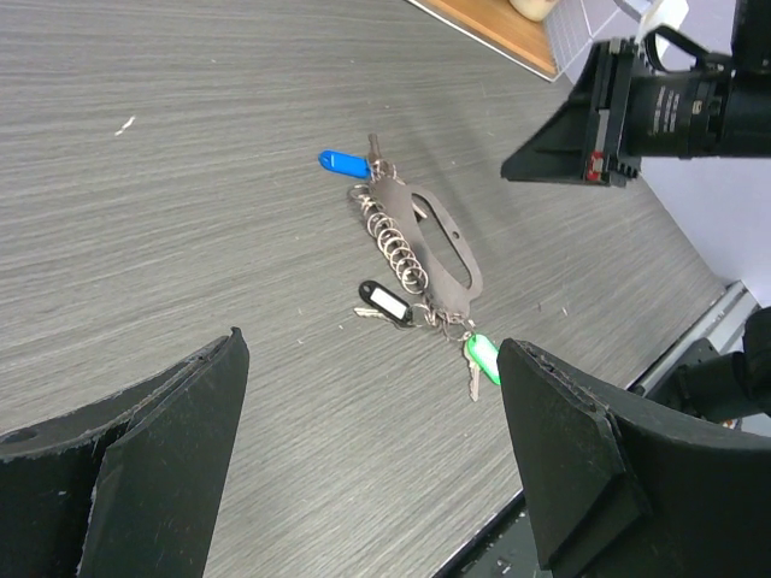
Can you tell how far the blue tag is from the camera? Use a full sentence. The depth of the blue tag is 16.5 in.
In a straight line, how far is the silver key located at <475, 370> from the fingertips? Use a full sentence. Right now, the silver key located at <475, 370> is 10.1 in from the gripper tips.
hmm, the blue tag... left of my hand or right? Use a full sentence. To reach the blue tag, the hand has to go left.
